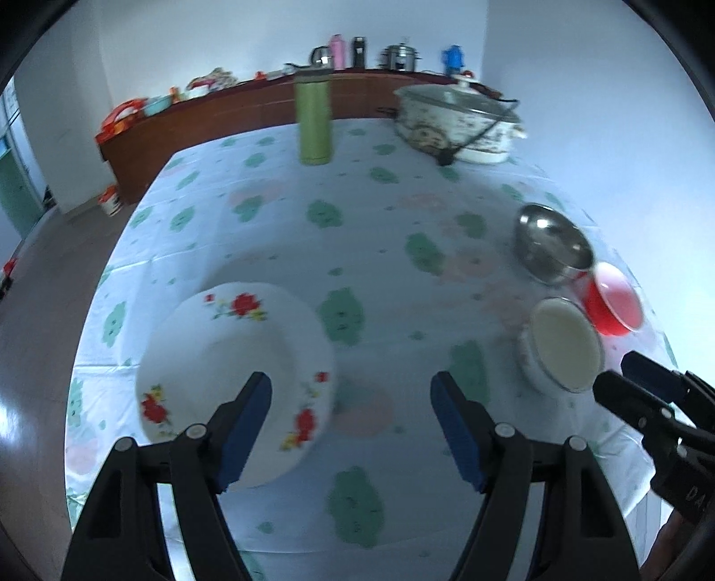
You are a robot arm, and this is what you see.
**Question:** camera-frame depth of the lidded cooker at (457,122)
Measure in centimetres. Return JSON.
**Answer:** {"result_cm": 40.1}

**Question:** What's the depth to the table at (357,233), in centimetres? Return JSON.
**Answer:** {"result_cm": 34.0}

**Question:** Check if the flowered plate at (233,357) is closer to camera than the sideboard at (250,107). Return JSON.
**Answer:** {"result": true}

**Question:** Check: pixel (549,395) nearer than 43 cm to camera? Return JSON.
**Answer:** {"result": true}

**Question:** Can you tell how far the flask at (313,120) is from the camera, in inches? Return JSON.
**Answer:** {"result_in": 15.0}

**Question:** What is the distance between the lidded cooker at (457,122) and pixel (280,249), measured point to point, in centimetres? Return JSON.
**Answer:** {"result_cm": 40.6}

